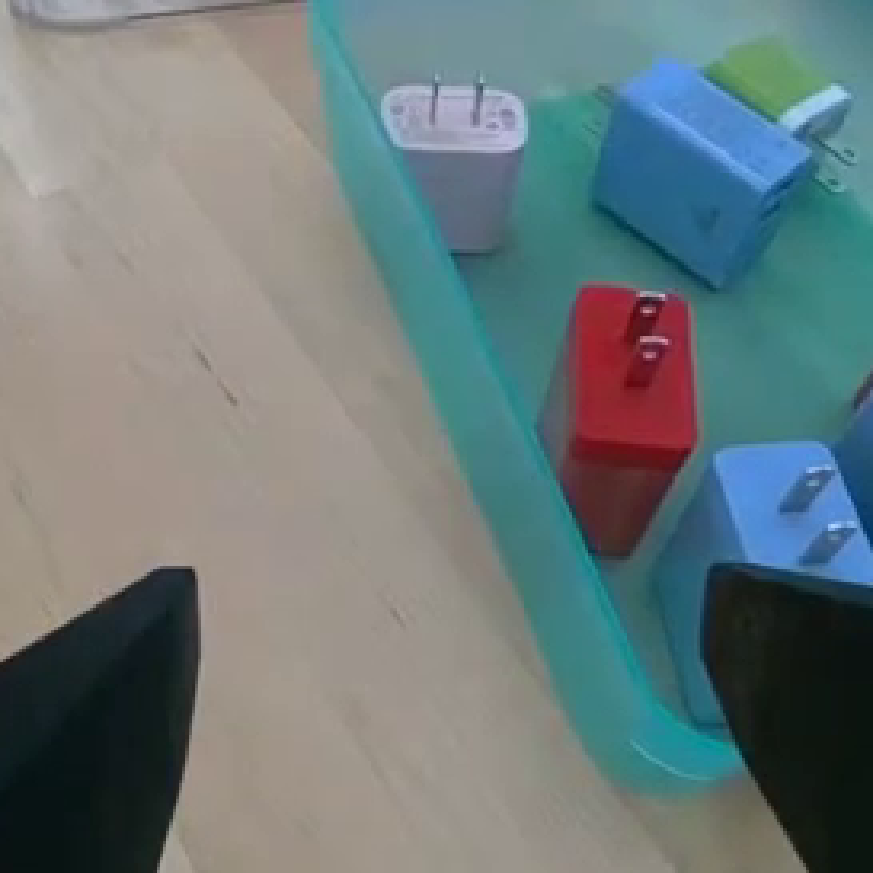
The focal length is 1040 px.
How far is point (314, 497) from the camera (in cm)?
28.9
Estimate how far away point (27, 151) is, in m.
0.358
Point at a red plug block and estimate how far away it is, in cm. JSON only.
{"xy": [621, 388], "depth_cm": 24.2}
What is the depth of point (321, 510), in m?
0.286
